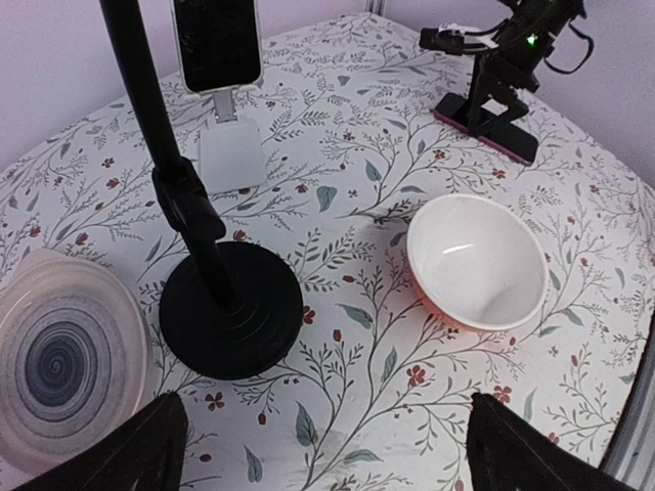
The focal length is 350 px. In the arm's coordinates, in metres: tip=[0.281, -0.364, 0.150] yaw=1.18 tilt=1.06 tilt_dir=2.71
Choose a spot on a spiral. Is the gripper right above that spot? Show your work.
Spiral: pixel (62, 357)
Going straight down, the gripper lands at: (310, 439)
Gap right in the picture ≈ -0.201 m
Gap up in the picture ≈ 0.036 m
Picture right, in the arm's axes = (cos(yaw), sin(yaw)) = (cos(1.18), sin(1.18)) = (0.381, 0.925)
Picture up, in the arm's axes = (-sin(yaw), cos(yaw)) = (-0.925, 0.381)
Move = gap right × picture right + gap up × picture up = -0.201 × (0.381, 0.925) + 0.036 × (-0.925, 0.381) = (-0.110, -0.172) m
New position = tip + move = (0.281, -0.364) + (-0.110, -0.172) = (0.171, -0.536) m
Length of the move = √((-0.110)² + (-0.172)²) = 0.204 m
Lined up (within 0.02 m)? 0.204 ≥ 0.02, so no
